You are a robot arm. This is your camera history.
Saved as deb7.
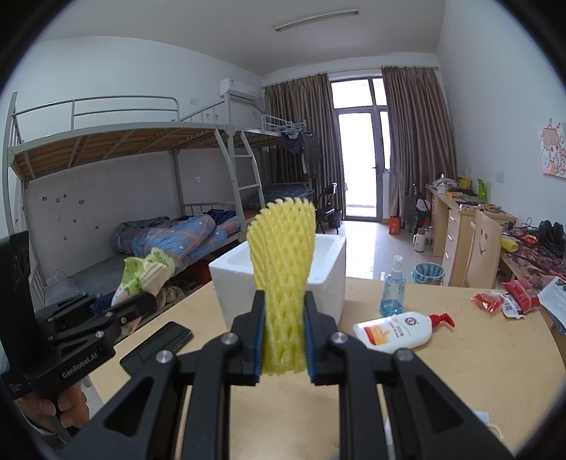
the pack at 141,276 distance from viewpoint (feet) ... 0.5
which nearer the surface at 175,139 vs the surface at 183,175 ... surface at 175,139
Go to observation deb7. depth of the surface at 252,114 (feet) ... 11.5
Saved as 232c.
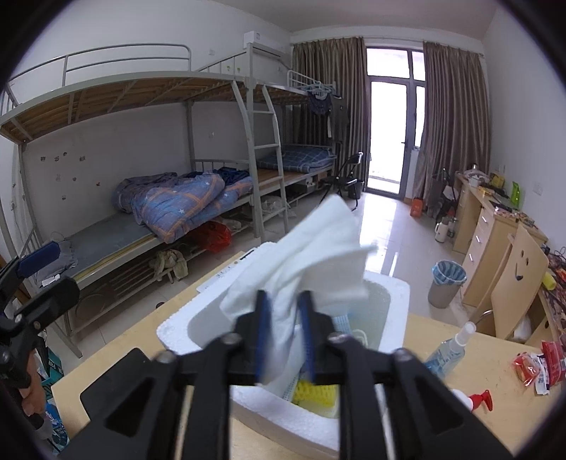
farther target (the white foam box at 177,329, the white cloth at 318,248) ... white foam box
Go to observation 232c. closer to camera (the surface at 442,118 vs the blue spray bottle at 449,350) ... blue spray bottle at 449,350
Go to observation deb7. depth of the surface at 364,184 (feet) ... 11.6
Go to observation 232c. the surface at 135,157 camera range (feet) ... 5.5
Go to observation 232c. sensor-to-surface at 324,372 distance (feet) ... 0.2
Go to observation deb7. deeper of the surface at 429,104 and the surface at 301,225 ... surface at 429,104
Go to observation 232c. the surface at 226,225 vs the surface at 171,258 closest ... surface at 171,258
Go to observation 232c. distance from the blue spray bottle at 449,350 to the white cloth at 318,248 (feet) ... 0.8
